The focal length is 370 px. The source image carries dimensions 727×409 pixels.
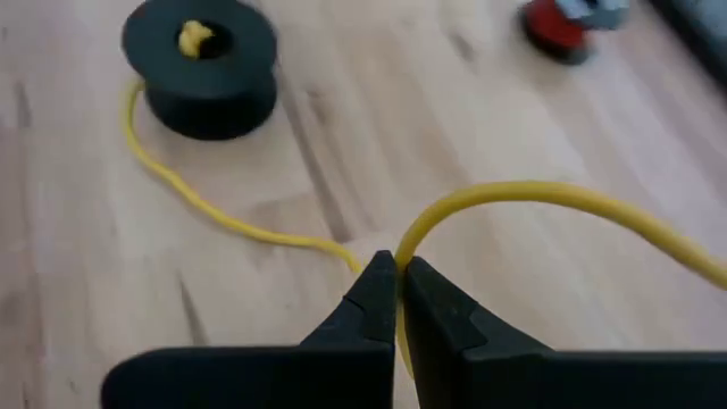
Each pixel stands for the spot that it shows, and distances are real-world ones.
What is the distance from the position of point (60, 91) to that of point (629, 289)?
0.324m

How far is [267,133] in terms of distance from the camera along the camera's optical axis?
19.7 cm

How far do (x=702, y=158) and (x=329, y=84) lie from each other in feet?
0.934

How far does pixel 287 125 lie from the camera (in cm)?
20.2

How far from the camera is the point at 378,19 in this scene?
0.832ft

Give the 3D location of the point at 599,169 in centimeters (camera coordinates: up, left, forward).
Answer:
(2.4, -15.7, 24.5)

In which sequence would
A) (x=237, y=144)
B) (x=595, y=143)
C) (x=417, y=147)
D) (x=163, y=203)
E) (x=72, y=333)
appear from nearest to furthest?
(x=72, y=333)
(x=163, y=203)
(x=237, y=144)
(x=417, y=147)
(x=595, y=143)

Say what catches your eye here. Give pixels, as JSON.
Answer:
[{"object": "yellow cord", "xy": [545, 195]}]

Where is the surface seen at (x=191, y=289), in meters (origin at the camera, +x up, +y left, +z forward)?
(-0.036, 0.075, 0.158)

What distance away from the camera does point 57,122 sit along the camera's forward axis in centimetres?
17.3

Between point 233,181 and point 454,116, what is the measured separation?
5.52 inches

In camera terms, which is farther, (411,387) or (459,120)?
(459,120)

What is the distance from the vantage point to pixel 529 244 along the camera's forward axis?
20.8 cm

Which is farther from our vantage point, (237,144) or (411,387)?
(237,144)

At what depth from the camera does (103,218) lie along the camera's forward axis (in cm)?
16.1

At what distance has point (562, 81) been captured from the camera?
0.898 ft

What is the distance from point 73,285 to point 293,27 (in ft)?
0.602

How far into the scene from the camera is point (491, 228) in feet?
0.678
